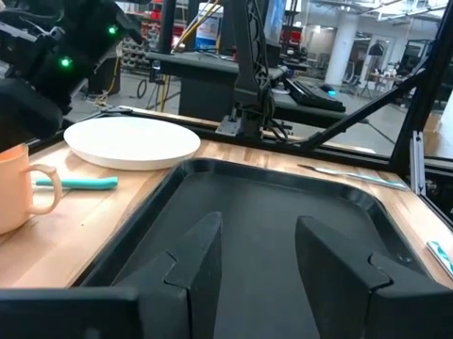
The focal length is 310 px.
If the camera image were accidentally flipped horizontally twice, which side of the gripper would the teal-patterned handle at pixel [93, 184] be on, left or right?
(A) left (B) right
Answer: A
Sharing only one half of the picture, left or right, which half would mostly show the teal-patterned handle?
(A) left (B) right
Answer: A
